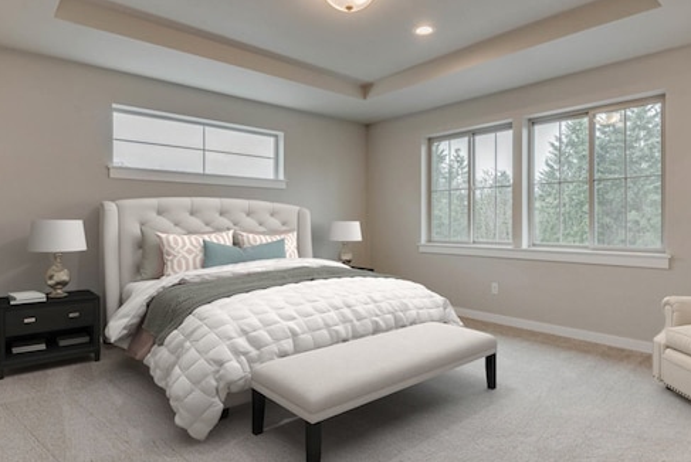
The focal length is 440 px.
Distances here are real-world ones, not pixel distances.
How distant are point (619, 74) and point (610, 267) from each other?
166cm

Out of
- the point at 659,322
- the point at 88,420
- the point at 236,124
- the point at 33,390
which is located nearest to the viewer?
the point at 88,420

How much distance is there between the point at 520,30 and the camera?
3.40 meters

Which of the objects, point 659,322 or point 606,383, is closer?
point 606,383

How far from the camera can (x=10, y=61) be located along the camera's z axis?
11.5ft

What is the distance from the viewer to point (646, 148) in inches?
144

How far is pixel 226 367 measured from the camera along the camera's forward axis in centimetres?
218

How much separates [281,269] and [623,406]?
8.17ft

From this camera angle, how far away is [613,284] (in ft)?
12.3

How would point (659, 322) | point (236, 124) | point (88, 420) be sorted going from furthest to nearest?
point (236, 124), point (659, 322), point (88, 420)

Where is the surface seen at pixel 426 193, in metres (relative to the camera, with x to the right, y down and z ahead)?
(1.01, -0.47, 5.37)

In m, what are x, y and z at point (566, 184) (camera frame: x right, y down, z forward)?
(2.16, -0.45, 4.19)

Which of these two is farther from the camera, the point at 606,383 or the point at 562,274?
the point at 562,274

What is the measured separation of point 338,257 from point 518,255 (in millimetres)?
2264

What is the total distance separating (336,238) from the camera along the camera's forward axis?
17.0 ft

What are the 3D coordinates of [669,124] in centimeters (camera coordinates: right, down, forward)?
(259, -86, 341)

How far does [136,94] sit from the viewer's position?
4.12m

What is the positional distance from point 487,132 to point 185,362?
393 centimetres

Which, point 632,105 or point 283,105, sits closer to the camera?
point 632,105

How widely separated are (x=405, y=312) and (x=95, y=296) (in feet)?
7.84

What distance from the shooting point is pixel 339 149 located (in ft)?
18.6

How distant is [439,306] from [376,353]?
1053 millimetres

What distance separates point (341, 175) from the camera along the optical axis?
5699 mm
